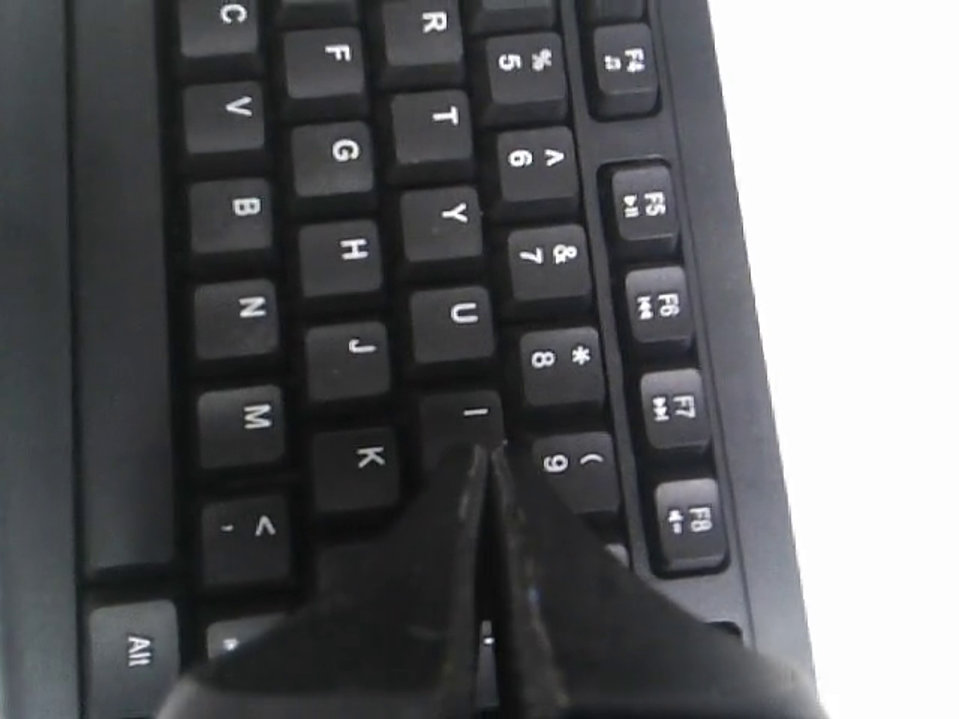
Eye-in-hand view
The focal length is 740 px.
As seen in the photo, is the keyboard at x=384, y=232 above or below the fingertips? Above
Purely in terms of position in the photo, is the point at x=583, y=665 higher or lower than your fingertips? Lower
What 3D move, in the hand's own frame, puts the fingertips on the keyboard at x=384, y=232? 1.9 cm to the left, 4.3 cm up, 3.4 cm forward
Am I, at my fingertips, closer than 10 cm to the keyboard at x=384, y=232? Yep
